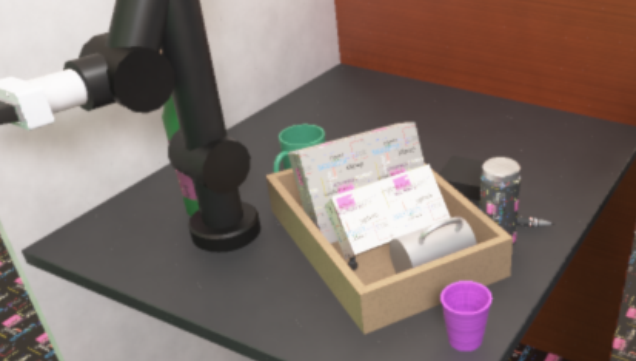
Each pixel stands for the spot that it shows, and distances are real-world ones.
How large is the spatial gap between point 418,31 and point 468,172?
53.1 centimetres

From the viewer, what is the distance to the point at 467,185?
1273 millimetres

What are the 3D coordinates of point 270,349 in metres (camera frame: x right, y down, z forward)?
(-0.067, 0.239, 1.003)

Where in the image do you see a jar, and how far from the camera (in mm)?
(501, 193), 1076 mm

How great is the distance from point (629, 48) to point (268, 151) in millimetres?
783

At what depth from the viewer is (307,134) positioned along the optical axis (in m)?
1.375

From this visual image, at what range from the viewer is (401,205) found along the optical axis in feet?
3.615

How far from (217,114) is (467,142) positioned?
0.573m

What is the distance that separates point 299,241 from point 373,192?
0.172 m

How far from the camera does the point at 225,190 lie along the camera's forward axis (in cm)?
117.1

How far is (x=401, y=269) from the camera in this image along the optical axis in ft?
3.537

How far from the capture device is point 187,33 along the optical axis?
1.059 meters

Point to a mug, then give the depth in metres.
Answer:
[430,244], 1.046 metres

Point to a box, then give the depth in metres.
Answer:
(385, 210), 1.095 metres

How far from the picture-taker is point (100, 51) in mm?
1037

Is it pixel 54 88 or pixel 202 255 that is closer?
pixel 54 88

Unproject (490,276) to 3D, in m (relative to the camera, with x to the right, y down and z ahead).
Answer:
(0.267, 0.149, 1.061)

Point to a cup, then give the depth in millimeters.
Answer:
(465, 324), 914 millimeters

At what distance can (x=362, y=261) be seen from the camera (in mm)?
1151
